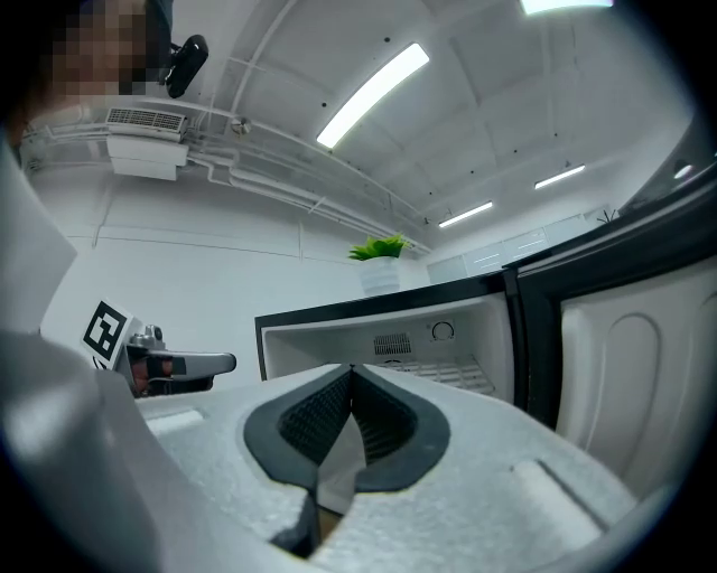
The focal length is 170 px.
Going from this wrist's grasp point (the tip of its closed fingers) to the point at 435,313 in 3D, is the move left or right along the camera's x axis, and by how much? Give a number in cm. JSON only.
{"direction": "right", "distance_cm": 9.4}

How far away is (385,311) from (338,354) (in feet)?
1.03

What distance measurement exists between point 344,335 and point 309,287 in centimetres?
204.8

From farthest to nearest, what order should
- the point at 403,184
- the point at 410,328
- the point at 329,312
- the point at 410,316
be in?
the point at 403,184 → the point at 410,328 → the point at 329,312 → the point at 410,316

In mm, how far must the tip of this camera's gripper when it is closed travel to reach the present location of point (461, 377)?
219

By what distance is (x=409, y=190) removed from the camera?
3.52m

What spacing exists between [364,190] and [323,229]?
4.031 feet

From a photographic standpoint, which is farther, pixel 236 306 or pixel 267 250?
pixel 267 250

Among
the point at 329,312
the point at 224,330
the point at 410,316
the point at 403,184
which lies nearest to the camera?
the point at 410,316

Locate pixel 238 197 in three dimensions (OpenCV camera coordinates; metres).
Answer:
(-1.622, -1.156, 1.888)

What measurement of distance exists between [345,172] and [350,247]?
136.1cm

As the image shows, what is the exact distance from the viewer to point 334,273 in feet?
9.05

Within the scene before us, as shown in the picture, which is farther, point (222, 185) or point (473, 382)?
point (222, 185)

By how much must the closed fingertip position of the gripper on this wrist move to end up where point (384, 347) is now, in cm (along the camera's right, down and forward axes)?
(7.4, 10.7, 29.0)

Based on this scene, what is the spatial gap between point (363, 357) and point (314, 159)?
2.88 meters

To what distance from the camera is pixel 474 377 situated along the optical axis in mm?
203

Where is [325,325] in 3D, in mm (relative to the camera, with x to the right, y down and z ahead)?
(-44, 60, 230)

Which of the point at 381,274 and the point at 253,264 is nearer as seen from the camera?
the point at 381,274

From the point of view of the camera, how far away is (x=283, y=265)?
7.201 feet

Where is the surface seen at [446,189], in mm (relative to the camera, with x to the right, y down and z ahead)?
(2155, -2243, 3528)

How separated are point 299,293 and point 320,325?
2.16m

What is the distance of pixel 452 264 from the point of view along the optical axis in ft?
14.94

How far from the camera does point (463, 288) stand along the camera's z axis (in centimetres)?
15.9

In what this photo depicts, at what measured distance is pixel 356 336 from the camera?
431 mm

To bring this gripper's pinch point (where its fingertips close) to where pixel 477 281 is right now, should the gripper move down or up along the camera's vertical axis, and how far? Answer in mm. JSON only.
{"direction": "up", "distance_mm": 54}

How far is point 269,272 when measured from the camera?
203.5 centimetres

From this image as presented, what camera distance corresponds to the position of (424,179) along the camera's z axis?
3193mm
